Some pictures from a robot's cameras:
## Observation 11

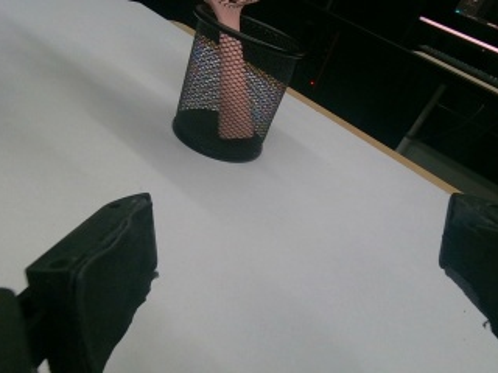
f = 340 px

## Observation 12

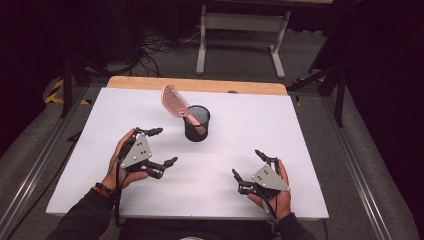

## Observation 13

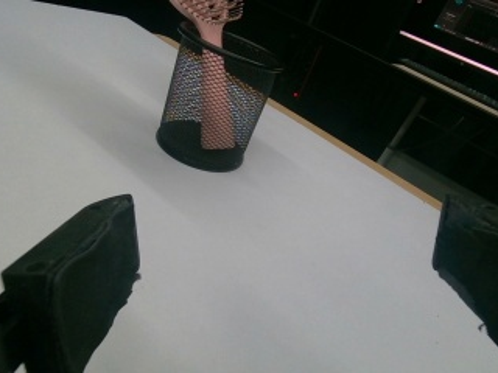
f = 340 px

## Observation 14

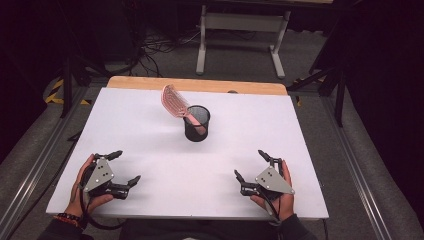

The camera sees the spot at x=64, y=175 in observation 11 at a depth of 21 centimetres.
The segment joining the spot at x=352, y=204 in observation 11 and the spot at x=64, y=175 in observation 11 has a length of 22 centimetres.
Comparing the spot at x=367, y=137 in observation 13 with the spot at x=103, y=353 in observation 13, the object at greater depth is the spot at x=367, y=137 in observation 13.
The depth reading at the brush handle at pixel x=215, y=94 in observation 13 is 26 centimetres.
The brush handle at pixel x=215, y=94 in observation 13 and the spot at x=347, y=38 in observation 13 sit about 154 centimetres from each other.
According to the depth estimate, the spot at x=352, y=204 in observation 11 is 29 centimetres from the camera.
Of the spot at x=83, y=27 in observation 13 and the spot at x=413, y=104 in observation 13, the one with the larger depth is the spot at x=413, y=104 in observation 13.
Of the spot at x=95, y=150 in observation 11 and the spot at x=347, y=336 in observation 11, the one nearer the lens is the spot at x=347, y=336 in observation 11.
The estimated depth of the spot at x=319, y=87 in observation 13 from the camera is 179 centimetres.
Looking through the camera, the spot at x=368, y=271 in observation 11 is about 23 centimetres away.
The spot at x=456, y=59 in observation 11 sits 130 centimetres from the camera.
